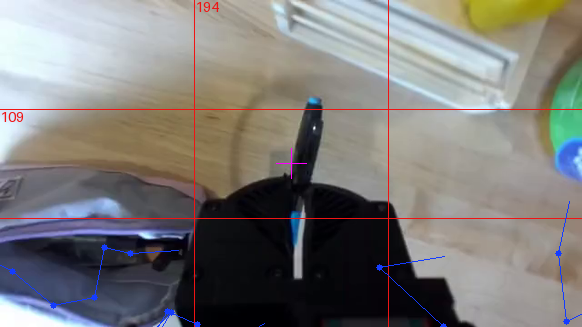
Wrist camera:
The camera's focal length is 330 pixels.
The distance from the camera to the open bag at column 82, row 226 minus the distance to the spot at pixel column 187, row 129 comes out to -0.083 m.
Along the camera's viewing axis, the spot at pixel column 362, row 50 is 0.281 m out.
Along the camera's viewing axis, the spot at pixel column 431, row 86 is 0.285 m out.
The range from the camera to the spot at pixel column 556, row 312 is 0.316 m.
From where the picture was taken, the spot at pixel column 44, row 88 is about 0.305 m away.
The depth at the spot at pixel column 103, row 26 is 0.296 m.
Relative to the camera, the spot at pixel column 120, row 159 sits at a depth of 0.310 m.
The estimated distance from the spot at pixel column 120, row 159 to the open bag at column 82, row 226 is 0.100 m.
